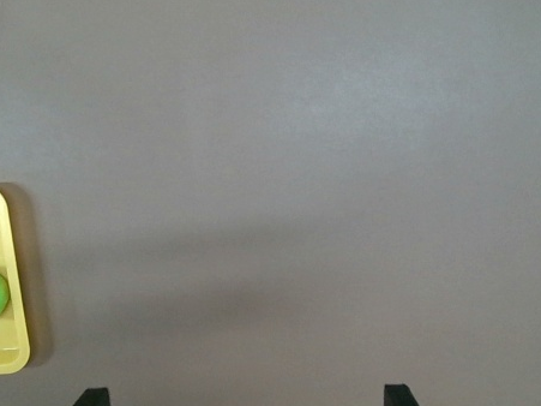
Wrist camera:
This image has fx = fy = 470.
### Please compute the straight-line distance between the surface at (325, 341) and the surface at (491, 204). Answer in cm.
29

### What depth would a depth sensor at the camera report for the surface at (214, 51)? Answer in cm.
60

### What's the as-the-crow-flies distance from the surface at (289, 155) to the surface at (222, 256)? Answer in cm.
16

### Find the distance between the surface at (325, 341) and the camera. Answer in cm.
63

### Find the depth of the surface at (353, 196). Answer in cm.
61

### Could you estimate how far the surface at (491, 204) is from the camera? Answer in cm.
60

